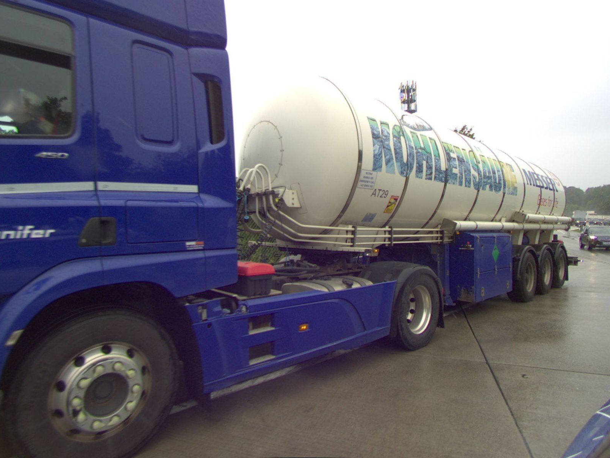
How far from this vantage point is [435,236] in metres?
6.25

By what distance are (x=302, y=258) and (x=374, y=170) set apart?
173cm

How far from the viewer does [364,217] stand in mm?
4789

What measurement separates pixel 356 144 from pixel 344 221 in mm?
927

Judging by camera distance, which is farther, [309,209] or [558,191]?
[558,191]

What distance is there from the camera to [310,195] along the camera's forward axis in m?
4.32

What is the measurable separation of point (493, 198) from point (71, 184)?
22.4 ft

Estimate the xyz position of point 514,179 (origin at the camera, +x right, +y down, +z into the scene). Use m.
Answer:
(4.21, -0.96, 7.60)

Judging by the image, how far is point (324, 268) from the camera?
4.98 meters

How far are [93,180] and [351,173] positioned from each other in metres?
2.67

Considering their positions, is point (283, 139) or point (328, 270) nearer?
point (283, 139)

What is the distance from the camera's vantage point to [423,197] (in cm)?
534

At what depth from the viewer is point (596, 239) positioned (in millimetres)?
25978

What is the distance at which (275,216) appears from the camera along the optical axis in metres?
4.33

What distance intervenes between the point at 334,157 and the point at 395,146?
1004 millimetres

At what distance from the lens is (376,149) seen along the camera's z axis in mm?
4430

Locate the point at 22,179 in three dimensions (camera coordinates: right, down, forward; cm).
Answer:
(-158, -26, 212)

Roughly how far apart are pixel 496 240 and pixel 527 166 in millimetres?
2889

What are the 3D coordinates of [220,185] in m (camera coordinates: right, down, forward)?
(-0.65, -0.32, 2.90)

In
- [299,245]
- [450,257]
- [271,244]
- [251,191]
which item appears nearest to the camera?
[251,191]

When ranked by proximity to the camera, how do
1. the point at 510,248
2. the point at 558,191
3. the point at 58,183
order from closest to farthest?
the point at 58,183
the point at 510,248
the point at 558,191

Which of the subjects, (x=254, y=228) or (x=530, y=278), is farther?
(x=530, y=278)

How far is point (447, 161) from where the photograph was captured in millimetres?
5638
